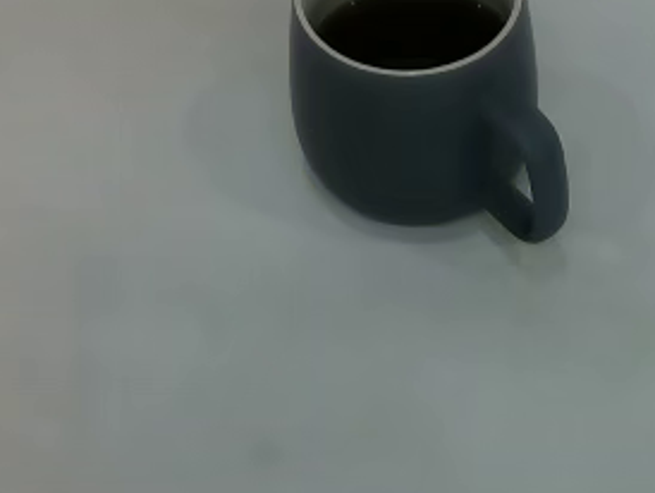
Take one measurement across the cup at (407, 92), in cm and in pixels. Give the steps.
Real span ≈ 9.3 cm
Edge pixels: (295, 119), (535, 62)
Apparent span = √((535 - 295)² + (119 - 62)²) = 247 px
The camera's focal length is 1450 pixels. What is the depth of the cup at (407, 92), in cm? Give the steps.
Distance from the camera = focal length × real span / apparent span = 1450 × 9.3 / 247 = 54.6 cm
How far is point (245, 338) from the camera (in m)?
0.546
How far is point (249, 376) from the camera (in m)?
0.538
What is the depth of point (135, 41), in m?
0.617
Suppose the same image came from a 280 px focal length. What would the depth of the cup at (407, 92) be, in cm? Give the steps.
Distance from the camera = focal length × real span / apparent span = 280 × 9.3 / 247 = 10.5 cm
